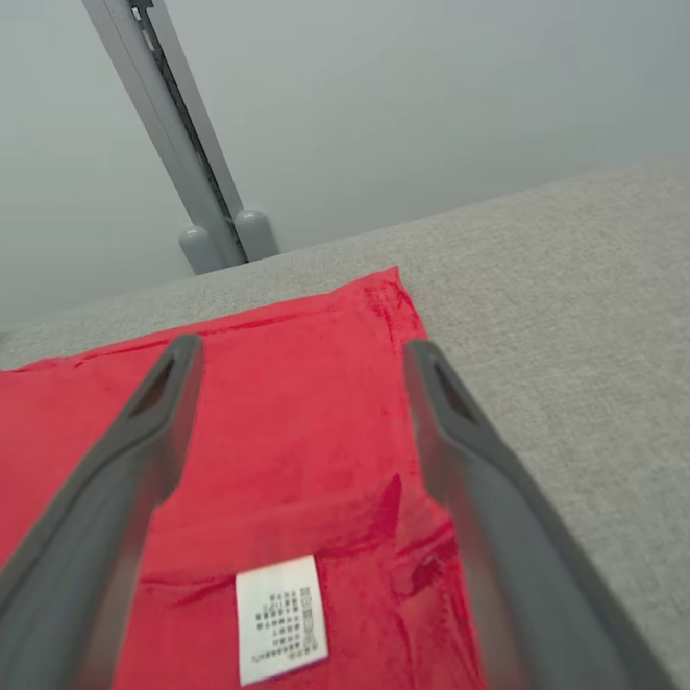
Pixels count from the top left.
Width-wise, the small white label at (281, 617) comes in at 2.6cm.
